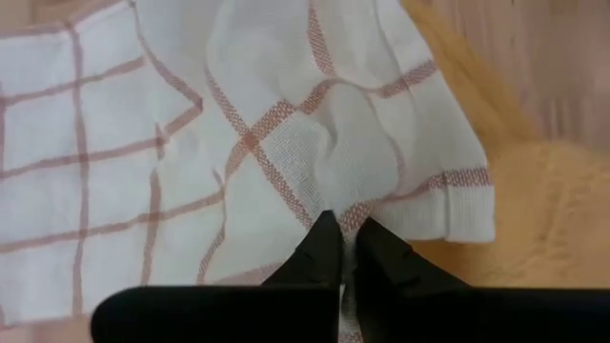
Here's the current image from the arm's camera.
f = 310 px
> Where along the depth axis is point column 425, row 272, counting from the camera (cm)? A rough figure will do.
6
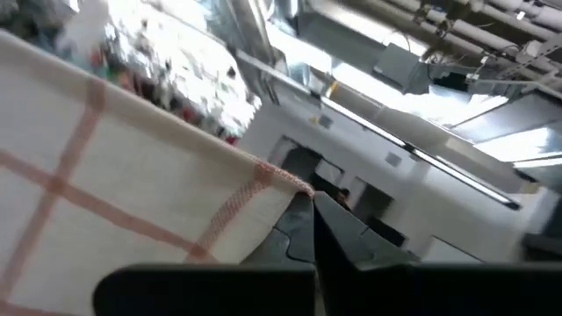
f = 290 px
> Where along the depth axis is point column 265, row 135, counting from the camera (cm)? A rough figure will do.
510
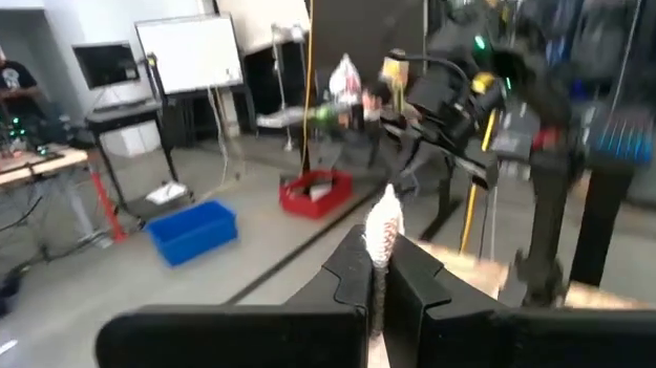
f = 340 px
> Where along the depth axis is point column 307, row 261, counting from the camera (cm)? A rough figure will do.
233
